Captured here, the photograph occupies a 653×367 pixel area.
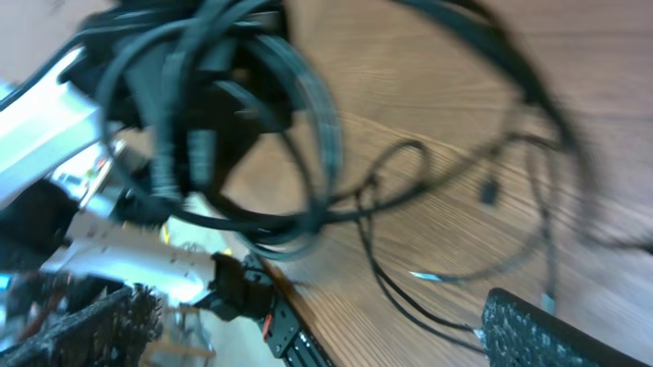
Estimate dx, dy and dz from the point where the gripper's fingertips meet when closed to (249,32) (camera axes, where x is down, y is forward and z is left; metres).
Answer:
(-0.097, 0.041, 0.030)

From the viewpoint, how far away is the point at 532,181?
0.405 m

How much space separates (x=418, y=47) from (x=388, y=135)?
0.209 meters

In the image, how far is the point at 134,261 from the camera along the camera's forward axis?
0.421 m

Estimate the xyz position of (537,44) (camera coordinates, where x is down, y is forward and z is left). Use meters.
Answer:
(-0.204, 0.487, -0.317)

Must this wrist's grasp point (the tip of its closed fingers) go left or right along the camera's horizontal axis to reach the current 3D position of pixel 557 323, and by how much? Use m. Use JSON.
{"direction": "right", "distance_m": 0.051}

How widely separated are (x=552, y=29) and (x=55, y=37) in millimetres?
983

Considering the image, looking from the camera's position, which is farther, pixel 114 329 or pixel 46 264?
pixel 46 264

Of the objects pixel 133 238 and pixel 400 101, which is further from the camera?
pixel 400 101

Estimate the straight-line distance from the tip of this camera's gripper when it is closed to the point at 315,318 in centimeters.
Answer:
48.2

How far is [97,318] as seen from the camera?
0.072 m

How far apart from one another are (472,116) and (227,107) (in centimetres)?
46.9

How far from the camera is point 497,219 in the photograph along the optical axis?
413 mm

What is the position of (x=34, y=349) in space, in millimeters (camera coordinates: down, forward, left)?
(31, 61, 53)

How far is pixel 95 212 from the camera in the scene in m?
0.399

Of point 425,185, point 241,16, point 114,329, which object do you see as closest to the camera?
point 114,329

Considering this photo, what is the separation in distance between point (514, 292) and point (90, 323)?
405 millimetres

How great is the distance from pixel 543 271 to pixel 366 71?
55.3 centimetres

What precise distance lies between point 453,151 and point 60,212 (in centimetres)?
51.3

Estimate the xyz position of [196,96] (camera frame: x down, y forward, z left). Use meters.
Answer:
(-0.032, 0.123, 0.047)

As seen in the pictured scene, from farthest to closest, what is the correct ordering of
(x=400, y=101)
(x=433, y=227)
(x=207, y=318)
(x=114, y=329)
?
(x=207, y=318), (x=400, y=101), (x=433, y=227), (x=114, y=329)

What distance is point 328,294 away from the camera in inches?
21.45

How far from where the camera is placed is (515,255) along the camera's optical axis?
0.381 metres

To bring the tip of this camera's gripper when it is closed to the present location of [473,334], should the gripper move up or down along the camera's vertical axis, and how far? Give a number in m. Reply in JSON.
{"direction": "down", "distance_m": 0.139}

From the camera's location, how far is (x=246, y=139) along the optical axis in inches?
5.63

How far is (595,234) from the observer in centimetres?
33.9

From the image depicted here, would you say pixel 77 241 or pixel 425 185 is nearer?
pixel 77 241
